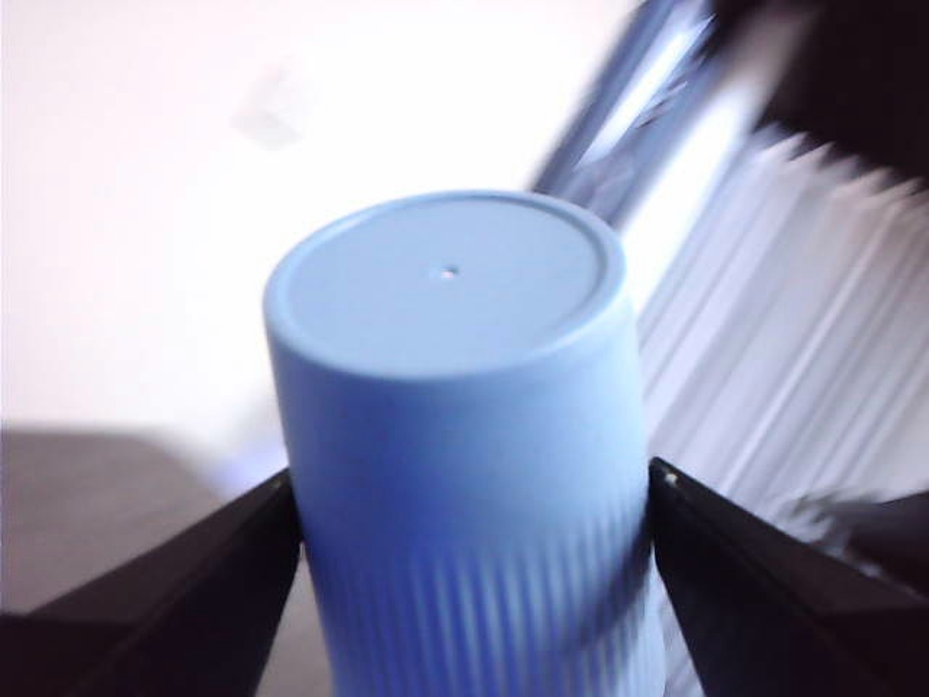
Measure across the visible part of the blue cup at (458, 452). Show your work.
True size ~ 5.7 cm
Opposite edges: (290, 467), (645, 436)
Size in pixels = sqrt((645 - 290)**2 + (467 - 436)**2) = 356 px
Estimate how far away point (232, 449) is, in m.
1.069
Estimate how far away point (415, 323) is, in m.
0.092
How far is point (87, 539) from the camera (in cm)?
68.6
